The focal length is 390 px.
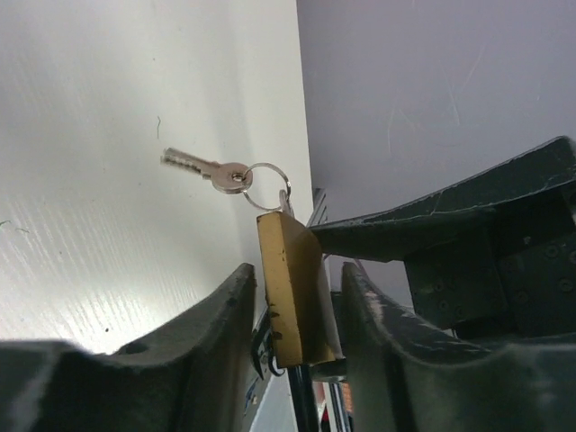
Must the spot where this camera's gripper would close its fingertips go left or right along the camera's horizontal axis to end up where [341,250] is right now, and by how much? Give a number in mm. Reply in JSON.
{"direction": "right", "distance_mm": 23}

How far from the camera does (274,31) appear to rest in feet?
1.639

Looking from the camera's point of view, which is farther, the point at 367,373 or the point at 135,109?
the point at 135,109

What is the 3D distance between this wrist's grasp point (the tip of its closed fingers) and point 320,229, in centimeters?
2.5

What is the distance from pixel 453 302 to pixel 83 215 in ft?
0.717

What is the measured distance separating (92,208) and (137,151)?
0.183 ft

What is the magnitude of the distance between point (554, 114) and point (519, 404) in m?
0.753

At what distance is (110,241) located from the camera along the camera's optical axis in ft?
0.867

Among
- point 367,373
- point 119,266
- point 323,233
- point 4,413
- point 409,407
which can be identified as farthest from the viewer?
point 119,266

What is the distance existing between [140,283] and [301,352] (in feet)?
0.709

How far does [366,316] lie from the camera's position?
0.090 meters

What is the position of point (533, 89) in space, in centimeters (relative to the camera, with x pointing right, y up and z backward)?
(40.1, 20.7, -61.7)

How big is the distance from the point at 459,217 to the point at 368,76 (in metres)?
0.580

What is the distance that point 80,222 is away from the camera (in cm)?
24.1

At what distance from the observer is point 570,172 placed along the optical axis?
15.1 centimetres

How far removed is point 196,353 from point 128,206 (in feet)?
0.770

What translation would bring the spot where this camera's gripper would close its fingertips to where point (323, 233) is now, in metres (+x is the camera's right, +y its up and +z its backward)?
(0.012, 0.011, -0.021)

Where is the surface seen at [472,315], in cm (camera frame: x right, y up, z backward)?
(8.8, -4.7, -18.1)

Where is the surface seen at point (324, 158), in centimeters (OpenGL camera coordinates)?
(7.6, 11.8, -80.6)

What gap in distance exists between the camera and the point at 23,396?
32 millimetres

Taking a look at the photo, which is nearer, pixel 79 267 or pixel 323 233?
pixel 323 233

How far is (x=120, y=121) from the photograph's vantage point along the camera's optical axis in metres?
0.263

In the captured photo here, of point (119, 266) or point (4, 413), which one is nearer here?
point (4, 413)

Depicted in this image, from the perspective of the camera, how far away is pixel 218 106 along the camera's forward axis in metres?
0.383

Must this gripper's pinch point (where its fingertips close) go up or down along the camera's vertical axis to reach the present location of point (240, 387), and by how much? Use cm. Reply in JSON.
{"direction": "down", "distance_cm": 2.8}

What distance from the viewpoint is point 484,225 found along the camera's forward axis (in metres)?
0.182

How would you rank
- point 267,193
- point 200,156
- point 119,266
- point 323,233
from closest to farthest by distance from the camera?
point 323,233 < point 119,266 < point 200,156 < point 267,193
